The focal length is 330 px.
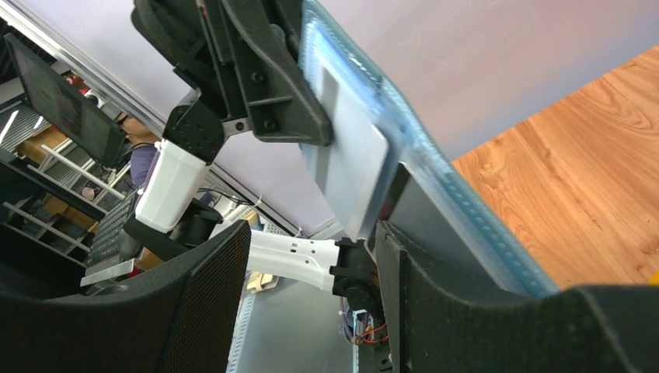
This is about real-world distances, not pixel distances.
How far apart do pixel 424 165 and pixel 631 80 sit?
2.071 feet

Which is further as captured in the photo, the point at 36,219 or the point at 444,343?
the point at 36,219

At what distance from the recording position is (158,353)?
6.7 cm

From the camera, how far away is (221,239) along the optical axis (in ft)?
0.375

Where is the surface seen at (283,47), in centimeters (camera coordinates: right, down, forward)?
(-2.3, -7.3, 17.8)

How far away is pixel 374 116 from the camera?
118 millimetres

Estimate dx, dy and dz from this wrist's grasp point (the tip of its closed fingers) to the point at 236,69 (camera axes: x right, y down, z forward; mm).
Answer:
(-49, -90, 56)

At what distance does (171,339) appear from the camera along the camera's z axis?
7.2cm

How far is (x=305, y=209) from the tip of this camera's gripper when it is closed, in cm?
71.4

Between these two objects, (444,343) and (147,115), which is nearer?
(444,343)

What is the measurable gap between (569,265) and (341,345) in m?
0.372

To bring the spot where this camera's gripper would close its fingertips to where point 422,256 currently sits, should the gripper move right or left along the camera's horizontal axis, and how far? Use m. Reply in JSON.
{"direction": "right", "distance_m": 0.034}

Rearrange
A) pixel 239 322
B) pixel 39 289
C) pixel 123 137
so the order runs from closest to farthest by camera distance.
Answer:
1. pixel 123 137
2. pixel 239 322
3. pixel 39 289

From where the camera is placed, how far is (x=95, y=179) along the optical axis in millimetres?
3763

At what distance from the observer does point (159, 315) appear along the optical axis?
0.220 ft

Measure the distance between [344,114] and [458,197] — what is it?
0.200 ft

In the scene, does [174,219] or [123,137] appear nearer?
[174,219]

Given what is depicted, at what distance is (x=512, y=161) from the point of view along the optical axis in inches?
22.87

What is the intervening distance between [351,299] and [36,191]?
4724mm

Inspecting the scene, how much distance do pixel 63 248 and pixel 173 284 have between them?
5.011m

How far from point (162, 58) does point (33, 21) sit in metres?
0.223

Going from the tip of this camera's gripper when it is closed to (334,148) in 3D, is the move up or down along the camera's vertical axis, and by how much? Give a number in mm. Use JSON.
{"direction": "up", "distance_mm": 37}

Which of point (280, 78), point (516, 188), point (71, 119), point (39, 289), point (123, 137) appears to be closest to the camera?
point (280, 78)

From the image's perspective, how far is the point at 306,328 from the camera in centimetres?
67.4

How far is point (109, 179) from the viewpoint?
391.3cm

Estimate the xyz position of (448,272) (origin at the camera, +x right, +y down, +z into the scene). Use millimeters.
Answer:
(32, 23, 88)

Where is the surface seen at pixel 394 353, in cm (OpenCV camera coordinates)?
(2.1, 5.3, 10.5)
